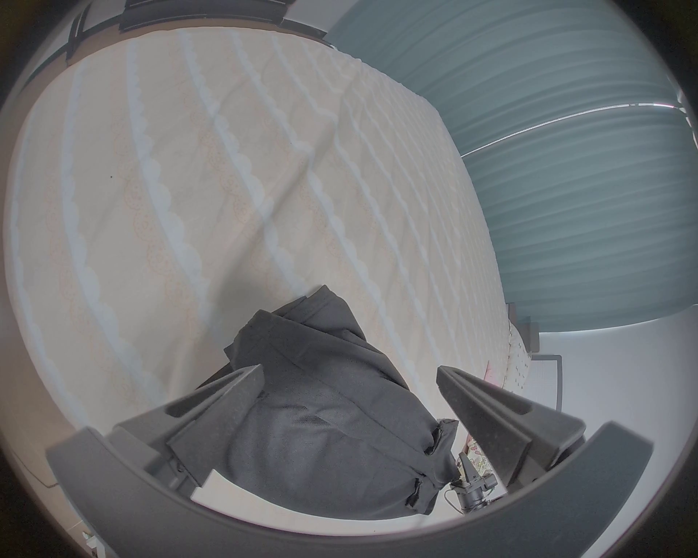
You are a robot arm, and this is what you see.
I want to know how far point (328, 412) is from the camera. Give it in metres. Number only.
0.157
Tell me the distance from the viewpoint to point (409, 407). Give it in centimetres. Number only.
23.1
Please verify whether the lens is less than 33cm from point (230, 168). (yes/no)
yes
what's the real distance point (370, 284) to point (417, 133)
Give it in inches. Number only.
20.3
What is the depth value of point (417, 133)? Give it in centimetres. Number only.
45.1
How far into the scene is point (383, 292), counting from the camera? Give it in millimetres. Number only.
247
